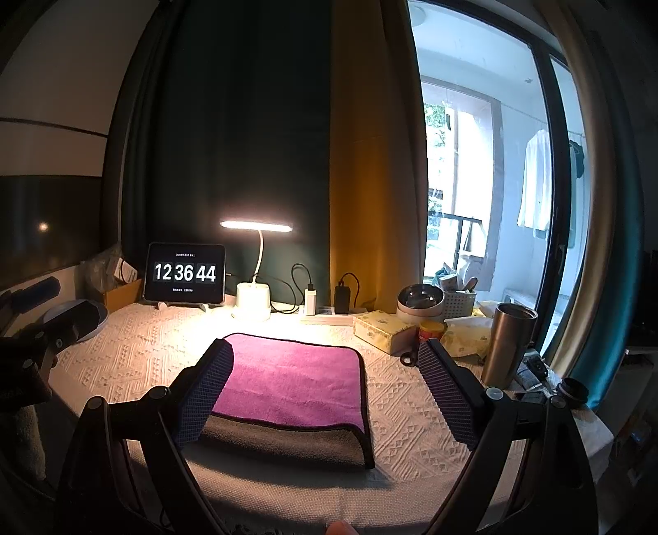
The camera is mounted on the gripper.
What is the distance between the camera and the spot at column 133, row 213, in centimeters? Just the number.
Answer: 64.4
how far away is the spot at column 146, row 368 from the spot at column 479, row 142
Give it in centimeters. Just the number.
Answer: 282.9
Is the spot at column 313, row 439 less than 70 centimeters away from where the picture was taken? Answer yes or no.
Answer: Yes.
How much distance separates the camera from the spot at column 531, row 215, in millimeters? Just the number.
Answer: 1418
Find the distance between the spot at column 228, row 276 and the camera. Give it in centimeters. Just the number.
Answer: 74.1
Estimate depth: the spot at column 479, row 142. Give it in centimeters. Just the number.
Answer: 194.5
